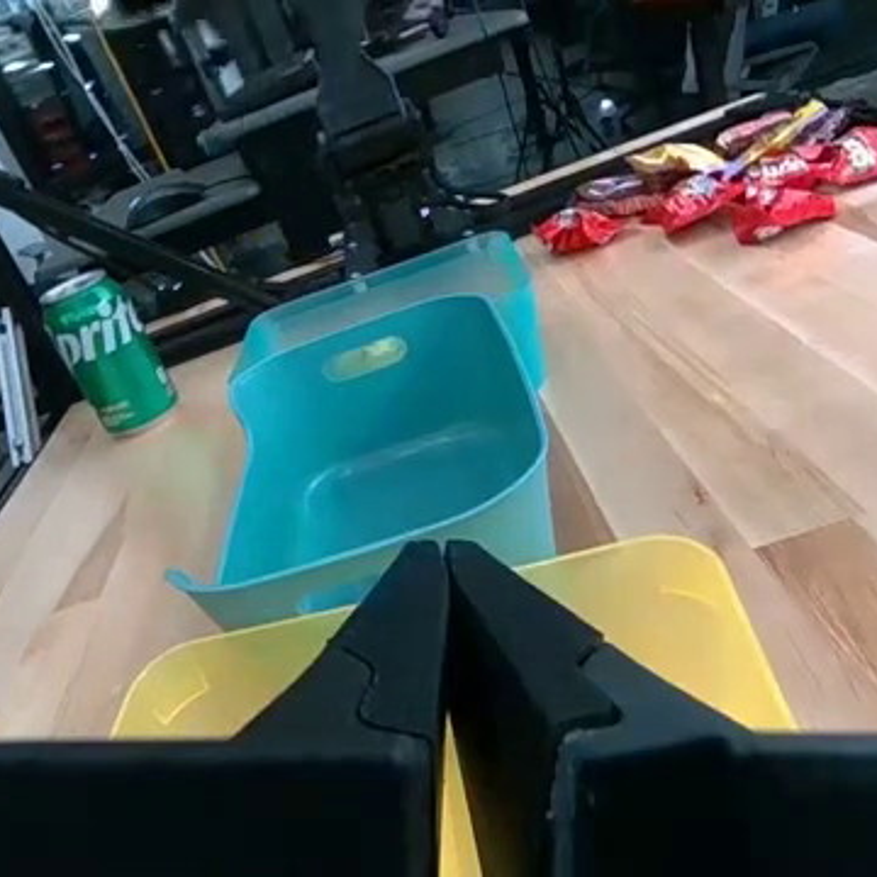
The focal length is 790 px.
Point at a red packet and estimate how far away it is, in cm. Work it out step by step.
Location: (581, 230)
Endpoints: (538, 238), (614, 219)
Apparent size = √((614 - 538)² + (238 - 219)²) = 78 px
Real size ≈ 6.0 cm
Distance from the camera = focal length · real size / apparent size = 790 · 6.0 / 78 = 60.8 cm
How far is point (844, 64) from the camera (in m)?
3.127
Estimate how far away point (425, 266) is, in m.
0.554
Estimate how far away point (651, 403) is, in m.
0.414
